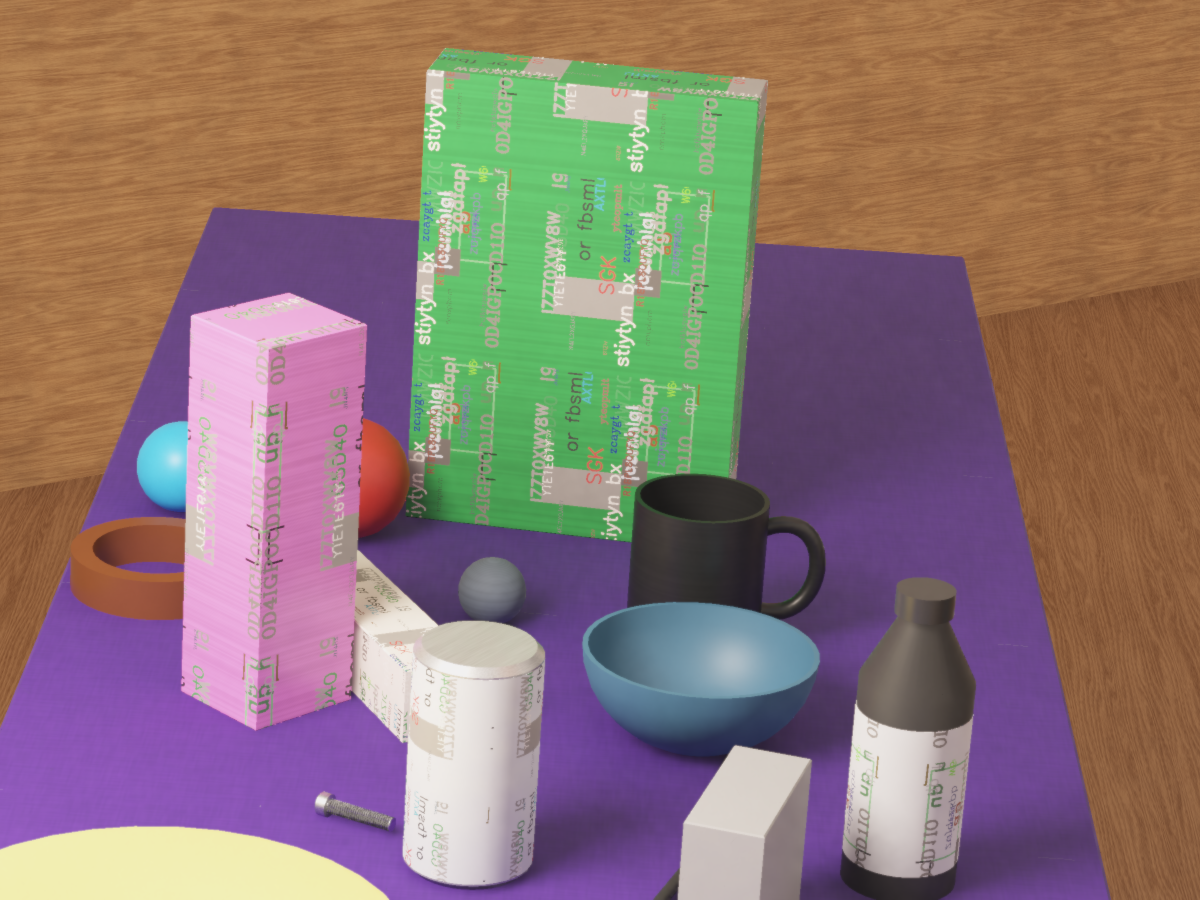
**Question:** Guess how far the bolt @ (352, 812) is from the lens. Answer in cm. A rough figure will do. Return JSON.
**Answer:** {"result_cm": 194}

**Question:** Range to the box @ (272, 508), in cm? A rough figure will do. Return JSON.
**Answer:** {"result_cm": 200}

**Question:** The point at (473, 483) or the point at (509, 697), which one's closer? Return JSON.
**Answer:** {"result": "point at (509, 697)"}

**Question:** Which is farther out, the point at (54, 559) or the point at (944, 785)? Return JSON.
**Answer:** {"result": "point at (54, 559)"}

